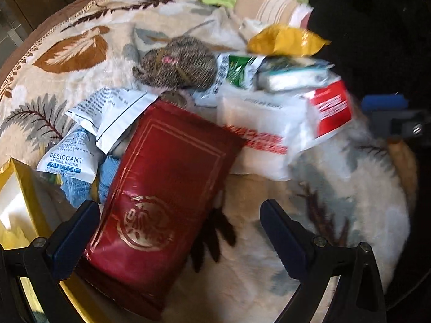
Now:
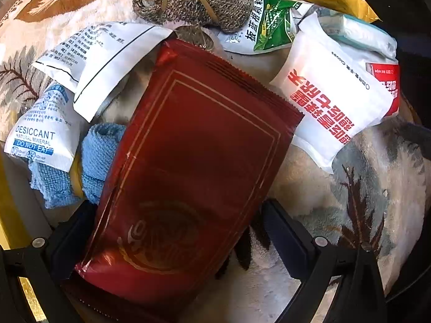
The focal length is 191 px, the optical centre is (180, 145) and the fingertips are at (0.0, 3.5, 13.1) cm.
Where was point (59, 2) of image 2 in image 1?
[74, 59]
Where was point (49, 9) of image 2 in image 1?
[65, 63]
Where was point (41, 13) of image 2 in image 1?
[58, 65]
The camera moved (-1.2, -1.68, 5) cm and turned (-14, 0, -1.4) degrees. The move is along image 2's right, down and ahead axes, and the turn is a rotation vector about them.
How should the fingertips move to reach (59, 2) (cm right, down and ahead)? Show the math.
Match in image 1: (74, 59)
Lens distortion: too large to triangulate
Depth ≈ 13.6 cm
Right of the camera ≈ -13.6 cm
Down from the camera ≈ -16.2 cm
Offset = (right, down, depth) - fingertips = (-13.6, -16.2, 13.6) - (0.0, 3.5, 13.1) = (-13.6, -19.7, 0.5) cm
Would the fingertips close on that exact spot? no
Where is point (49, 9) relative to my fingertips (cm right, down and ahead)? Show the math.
Match in image 1: (65, 63)
Lens distortion: too large to triangulate
Depth ≈ 13.8 cm
Right of the camera ≈ -15.1 cm
Down from the camera ≈ -15.8 cm
Offset = (right, down, depth) - fingertips = (-15.1, -15.8, 13.8) - (0.0, 3.5, 13.1) = (-15.1, -19.3, 0.7) cm
Would the fingertips close on that exact spot? no
